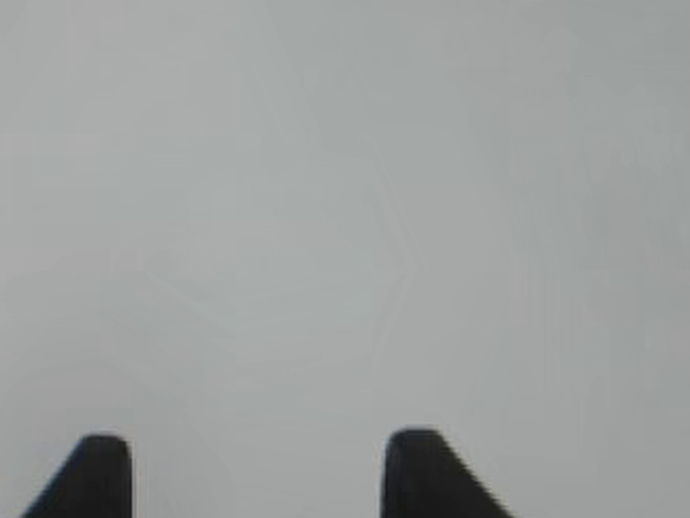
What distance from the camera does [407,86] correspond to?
1.916 ft

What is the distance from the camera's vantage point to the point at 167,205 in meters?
0.499

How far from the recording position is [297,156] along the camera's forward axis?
21.03 inches

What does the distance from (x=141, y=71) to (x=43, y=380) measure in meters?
0.213

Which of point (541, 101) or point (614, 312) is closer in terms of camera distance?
point (614, 312)

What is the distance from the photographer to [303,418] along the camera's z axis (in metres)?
0.426

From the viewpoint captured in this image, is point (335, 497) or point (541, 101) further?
point (541, 101)

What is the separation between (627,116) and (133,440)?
13.04 inches

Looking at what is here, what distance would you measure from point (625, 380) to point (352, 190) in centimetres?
15.3

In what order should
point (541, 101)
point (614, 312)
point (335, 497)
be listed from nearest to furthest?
point (335, 497) < point (614, 312) < point (541, 101)

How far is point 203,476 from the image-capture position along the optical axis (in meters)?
0.402

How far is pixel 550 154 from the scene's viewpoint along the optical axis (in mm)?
558

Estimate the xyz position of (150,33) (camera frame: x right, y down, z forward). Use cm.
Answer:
(-11.2, -13.1, 59.2)

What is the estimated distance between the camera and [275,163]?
0.529 m

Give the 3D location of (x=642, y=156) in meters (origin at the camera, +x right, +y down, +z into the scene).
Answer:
(0.153, -0.054, 0.565)

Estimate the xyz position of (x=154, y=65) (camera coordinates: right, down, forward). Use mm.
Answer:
(-106, -108, 573)

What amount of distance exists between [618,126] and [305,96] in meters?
0.168

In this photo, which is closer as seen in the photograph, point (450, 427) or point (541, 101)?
point (450, 427)

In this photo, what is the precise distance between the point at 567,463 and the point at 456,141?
0.192m

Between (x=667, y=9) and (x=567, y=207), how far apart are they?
205 mm

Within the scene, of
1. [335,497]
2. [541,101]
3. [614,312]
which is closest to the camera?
[335,497]

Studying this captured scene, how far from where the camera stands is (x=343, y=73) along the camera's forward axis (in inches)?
23.11

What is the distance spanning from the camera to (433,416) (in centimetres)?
43.5
